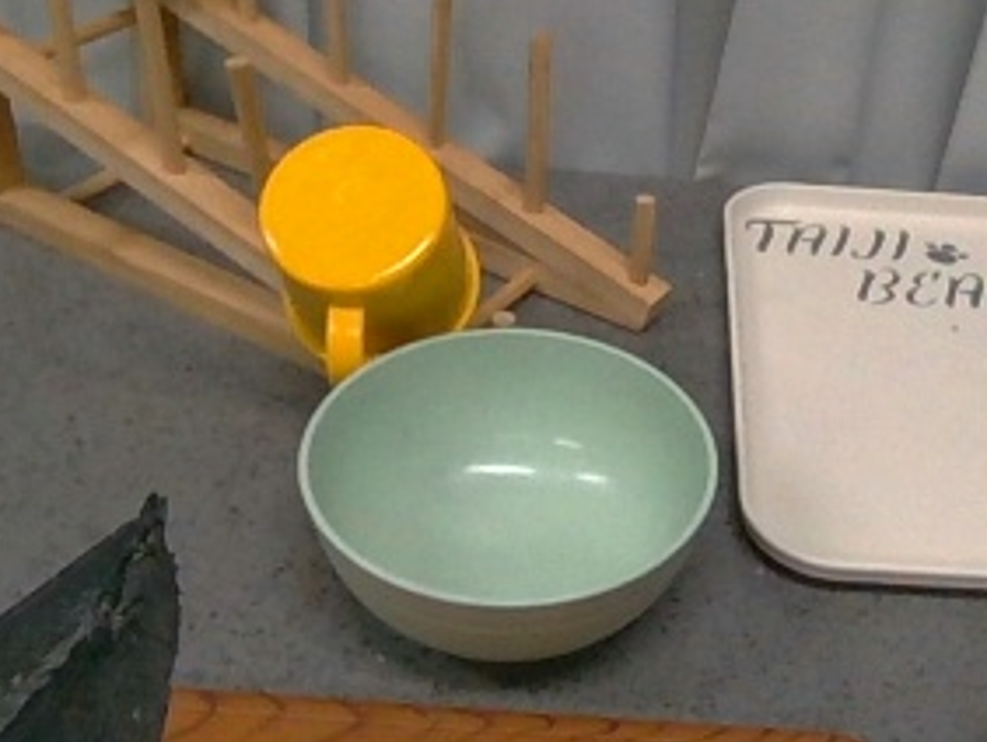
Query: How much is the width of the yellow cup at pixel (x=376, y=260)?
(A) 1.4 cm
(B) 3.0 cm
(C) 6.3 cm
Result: C
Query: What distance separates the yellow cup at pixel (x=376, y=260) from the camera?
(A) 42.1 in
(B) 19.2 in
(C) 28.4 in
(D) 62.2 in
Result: B
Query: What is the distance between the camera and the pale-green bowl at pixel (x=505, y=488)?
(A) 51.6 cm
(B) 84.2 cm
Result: A
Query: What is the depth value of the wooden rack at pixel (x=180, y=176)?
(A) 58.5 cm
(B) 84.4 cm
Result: A
